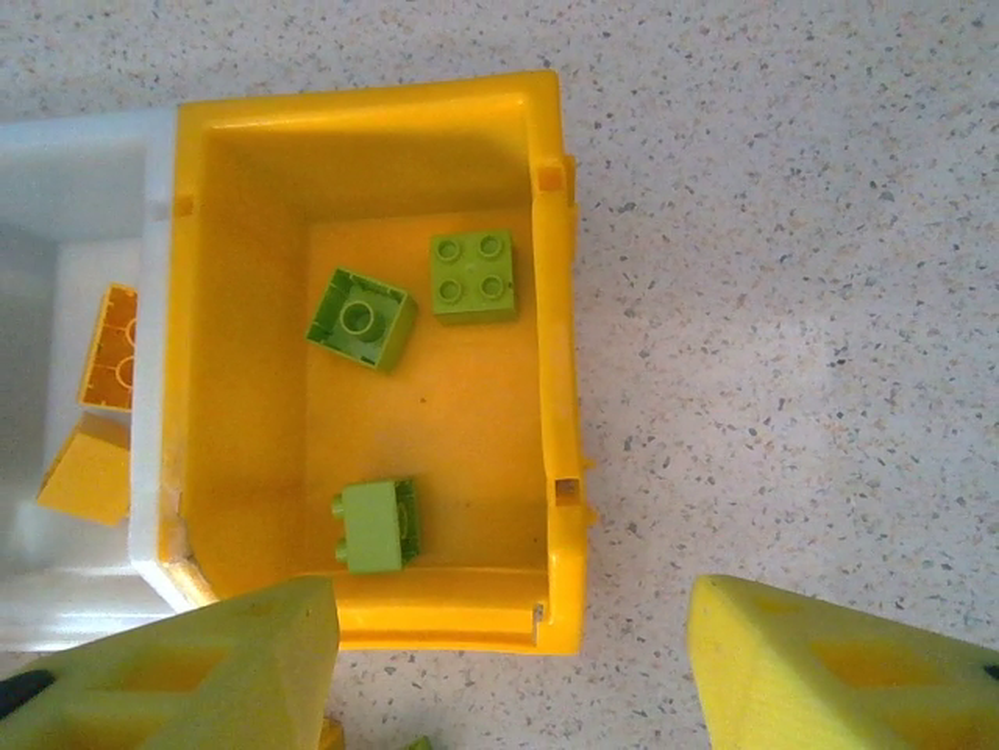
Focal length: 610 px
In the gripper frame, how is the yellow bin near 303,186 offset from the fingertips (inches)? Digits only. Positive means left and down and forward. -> [3.0, -1.5, 6.4]
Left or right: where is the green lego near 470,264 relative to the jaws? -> left
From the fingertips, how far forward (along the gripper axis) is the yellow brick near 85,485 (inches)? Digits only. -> 4.9
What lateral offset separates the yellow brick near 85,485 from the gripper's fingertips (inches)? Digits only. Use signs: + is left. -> 6.4
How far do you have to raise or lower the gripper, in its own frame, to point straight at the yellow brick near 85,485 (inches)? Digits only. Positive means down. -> 2.7
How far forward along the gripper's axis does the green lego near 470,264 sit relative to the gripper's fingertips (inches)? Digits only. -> 6.2
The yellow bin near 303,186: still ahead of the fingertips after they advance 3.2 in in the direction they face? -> Yes
